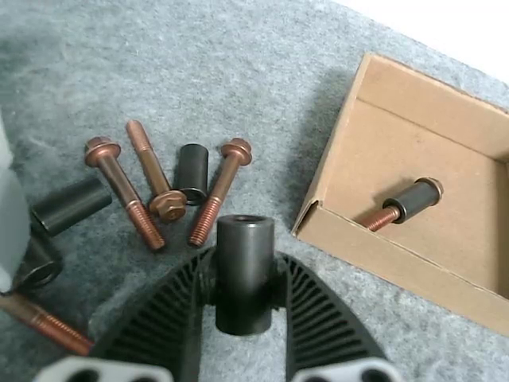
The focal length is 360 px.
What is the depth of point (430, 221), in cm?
23.8
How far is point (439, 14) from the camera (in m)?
0.35
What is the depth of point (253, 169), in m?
0.23
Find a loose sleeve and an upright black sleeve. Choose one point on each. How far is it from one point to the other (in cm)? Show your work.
Loose sleeve: pixel (192, 170), depth ~ 20.2 cm
Upright black sleeve: pixel (245, 271), depth ~ 11.4 cm
Difference in the image plane ~ 5.1 cm
Depth difference = 20.2 - 11.4 = 8.8 cm
Total distance = sqrt(difference in the image plane**2 + depth difference**2) = sqrt(5.1**2 + 8.8**2) = 10.2 cm
